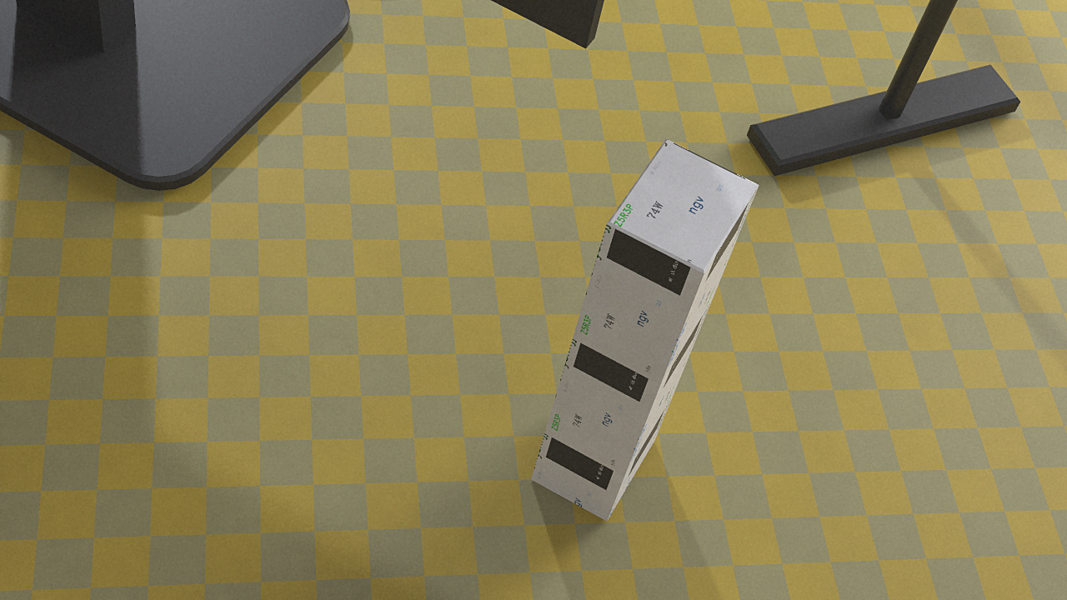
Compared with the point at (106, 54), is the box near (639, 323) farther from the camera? No
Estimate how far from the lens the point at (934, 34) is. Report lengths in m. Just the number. 0.772
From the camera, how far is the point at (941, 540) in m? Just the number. 0.682
